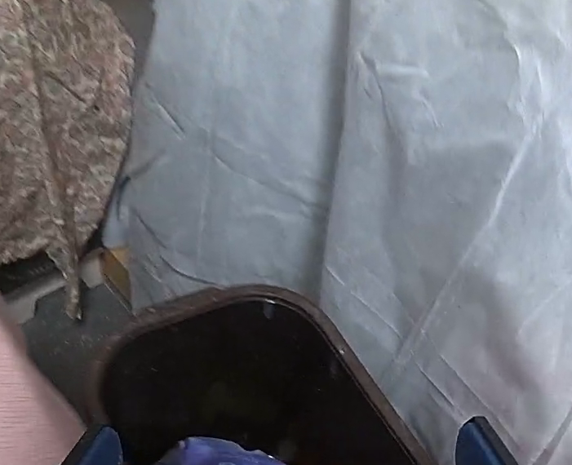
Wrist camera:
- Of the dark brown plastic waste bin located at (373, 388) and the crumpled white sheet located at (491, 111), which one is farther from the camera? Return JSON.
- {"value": "dark brown plastic waste bin"}
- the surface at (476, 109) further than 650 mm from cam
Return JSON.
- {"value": false}
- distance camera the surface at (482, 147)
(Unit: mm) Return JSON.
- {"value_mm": 315}
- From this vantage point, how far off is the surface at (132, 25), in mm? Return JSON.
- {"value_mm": 930}
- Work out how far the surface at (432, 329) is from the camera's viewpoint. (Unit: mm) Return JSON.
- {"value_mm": 372}
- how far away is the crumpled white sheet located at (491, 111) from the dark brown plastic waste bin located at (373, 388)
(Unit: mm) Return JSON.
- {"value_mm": 227}
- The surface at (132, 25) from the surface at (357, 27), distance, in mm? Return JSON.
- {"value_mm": 720}
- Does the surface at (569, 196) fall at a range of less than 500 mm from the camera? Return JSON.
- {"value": true}
